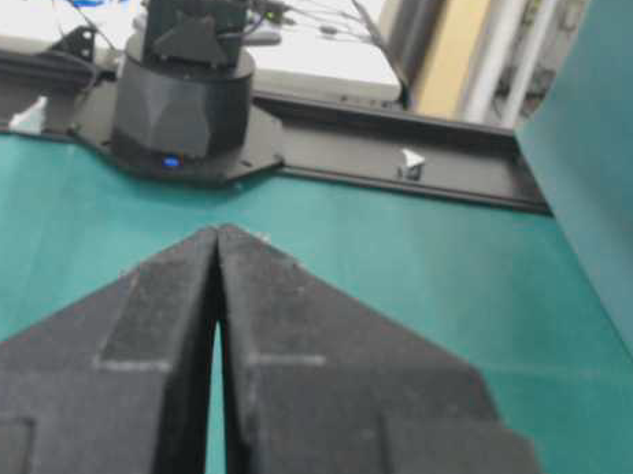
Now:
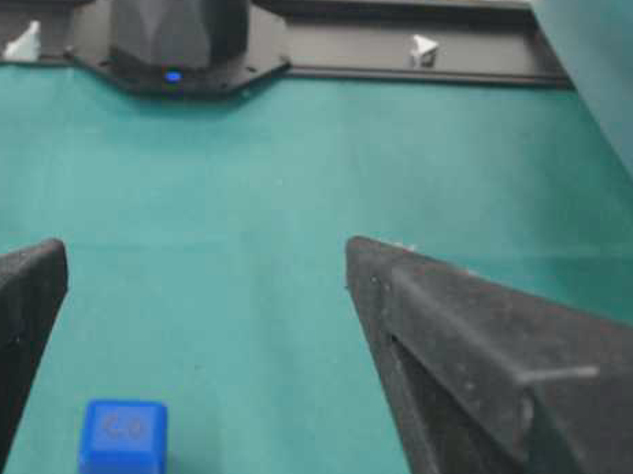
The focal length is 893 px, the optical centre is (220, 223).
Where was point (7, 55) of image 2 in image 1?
[12, 126]
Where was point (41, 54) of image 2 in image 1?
[46, 128]
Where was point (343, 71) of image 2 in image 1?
[333, 176]
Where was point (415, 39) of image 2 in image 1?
[404, 152]
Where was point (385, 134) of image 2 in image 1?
[370, 239]
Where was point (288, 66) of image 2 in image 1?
[281, 164]
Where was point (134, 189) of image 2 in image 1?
[125, 267]
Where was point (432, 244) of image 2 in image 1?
hidden
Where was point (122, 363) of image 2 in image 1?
hidden
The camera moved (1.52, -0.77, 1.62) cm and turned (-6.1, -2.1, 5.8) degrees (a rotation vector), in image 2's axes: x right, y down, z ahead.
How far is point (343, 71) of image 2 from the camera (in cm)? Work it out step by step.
Match in image 1: (333, 176)
Lens distortion: small
Without the rotation = (333, 176) rotated by (6.1, 2.1, -5.8) degrees = (358, 66)
Shift in x = 358 - 343 = 15 px
Pixels from centre = 358 - 220 = 138 px
Depth = (focal length * move right - pixels from centre * move ahead) / shift = (893 * 1.52 - 138 * 1.62) / 15 = (1357.36 - 223.56) / 15 = 1133.8 / 15 = 75.6 cm
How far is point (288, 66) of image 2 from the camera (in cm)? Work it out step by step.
Match in image 1: (281, 164)
Lens distortion: small
Without the rotation = (281, 164) rotated by (6.1, 2.1, -5.8) degrees = (304, 60)
Shift in x = 304 - 288 = 16 px
Pixels from centre = 304 - 220 = 84 px
Depth = (focal length * move right - pixels from centre * move ahead) / shift = (893 * 1.52 - 84 * 1.62) / 16 = (1357.36 - 136.08) / 16 = 1221.28 / 16 = 76.3 cm
